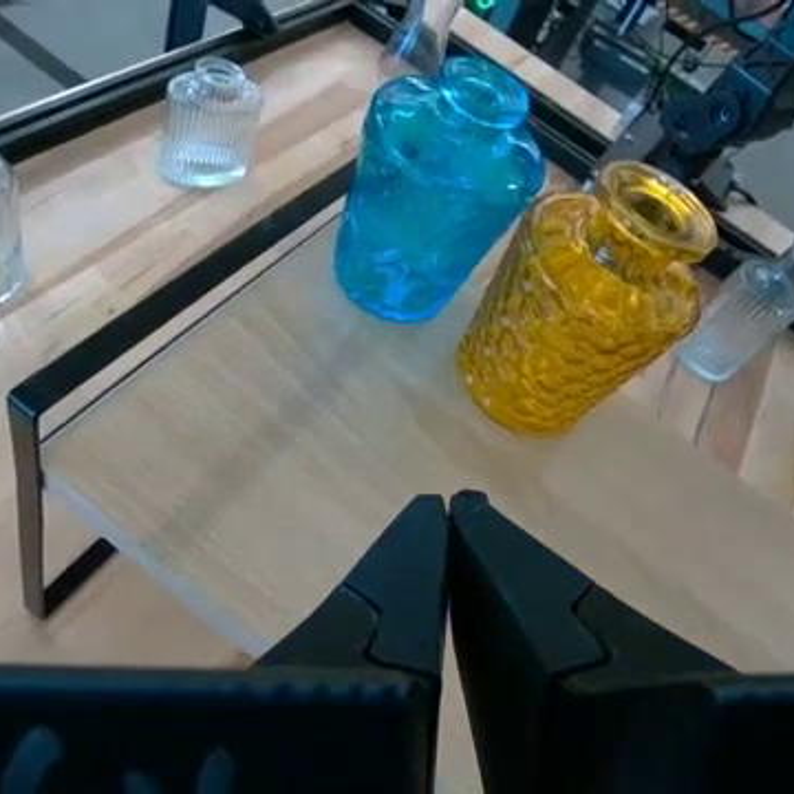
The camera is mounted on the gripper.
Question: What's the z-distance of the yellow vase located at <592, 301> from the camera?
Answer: I'd estimate 0.244 meters.

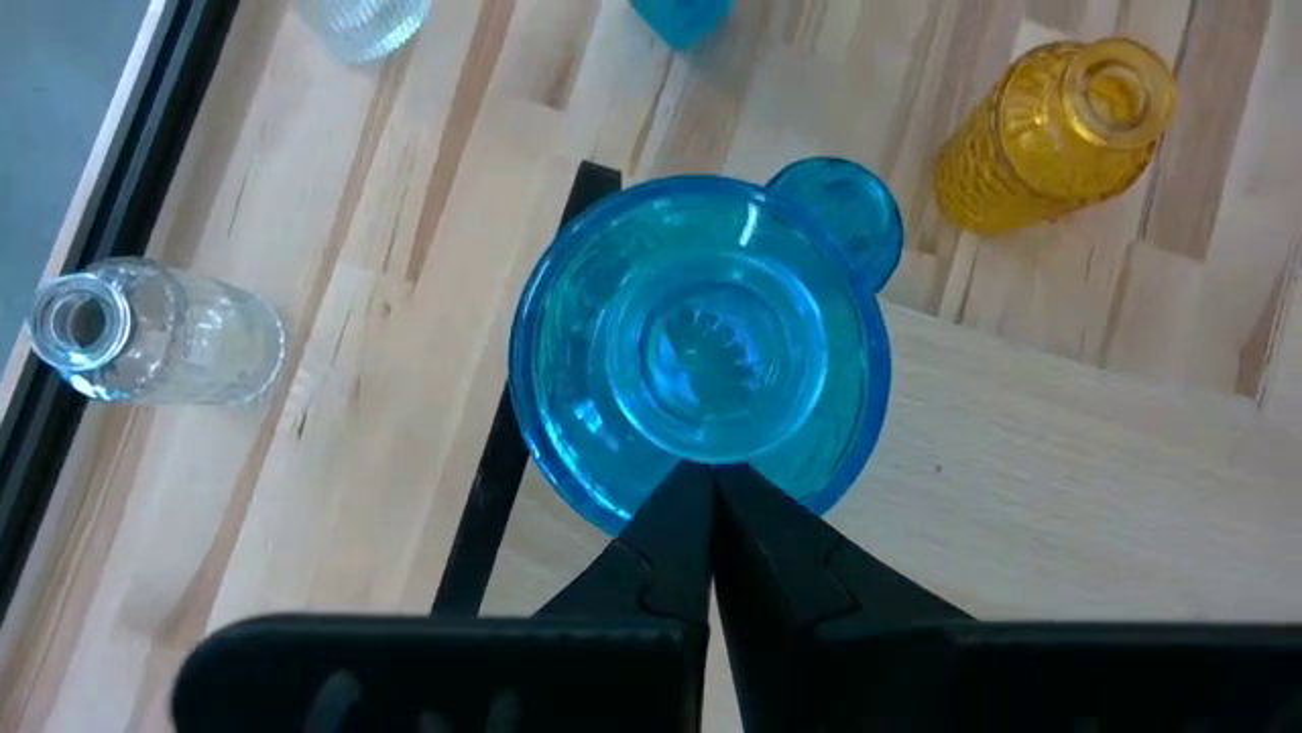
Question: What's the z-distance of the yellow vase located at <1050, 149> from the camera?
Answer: I'd estimate 0.269 meters.

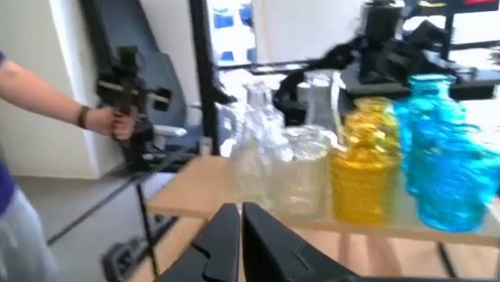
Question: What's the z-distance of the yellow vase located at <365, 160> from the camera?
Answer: I'd estimate 0.326 meters.

